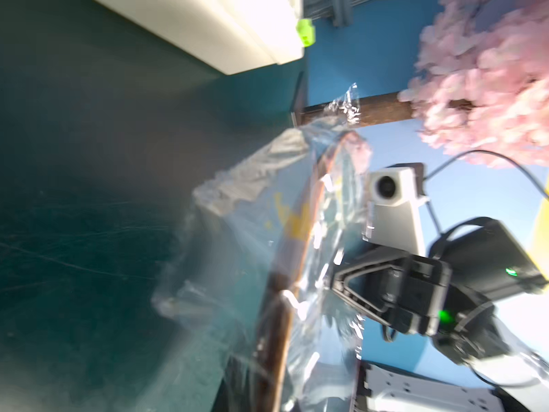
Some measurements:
Give me the range from the camera to the point at (488, 328).
=> 10.2 inches.
Measure how far the point at (206, 123) and the point at (293, 45) are from each other.
=> 3.2 inches.
distance camera the point at (164, 199)
=> 5.8 inches.
What depth does the camera see the point at (206, 123) at?
=> 7.3 inches.
I'd like to know which is nearer the camera: the point at (293, 45) or the point at (30, 104).
=> The point at (30, 104).
need distance the point at (88, 255) to the point at (30, 104)
=> 2.5 inches.
Is the point at (147, 202) or is the point at (88, 255) the farther one from the camera?
=> The point at (147, 202).
